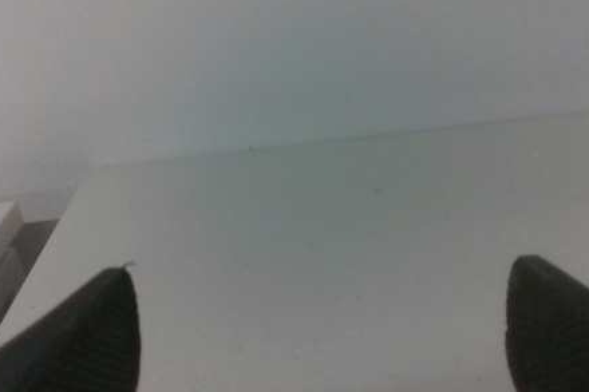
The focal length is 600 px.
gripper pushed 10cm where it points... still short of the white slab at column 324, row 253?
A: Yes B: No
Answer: A
